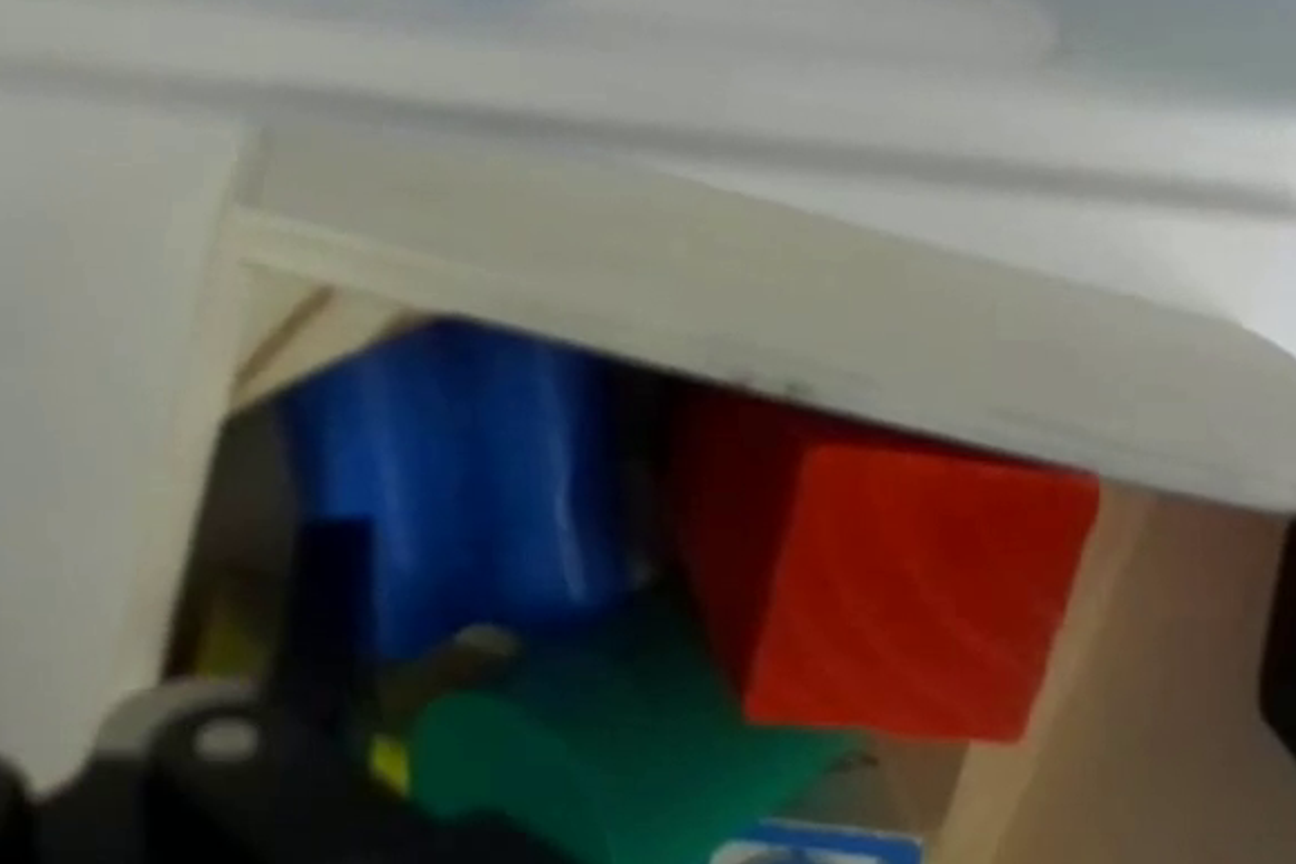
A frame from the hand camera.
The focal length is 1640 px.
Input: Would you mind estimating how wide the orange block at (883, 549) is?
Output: Probably around 34 millimeters.
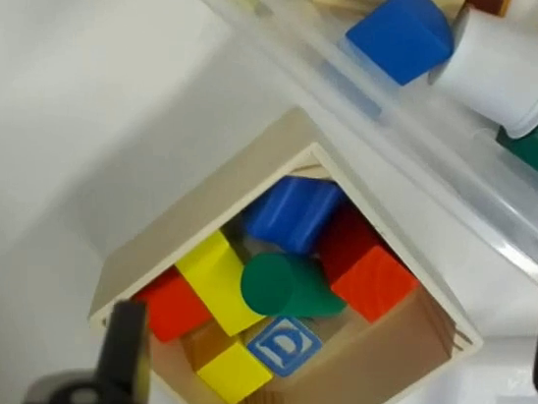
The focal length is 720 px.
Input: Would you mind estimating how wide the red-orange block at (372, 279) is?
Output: Probably around 29 millimeters.
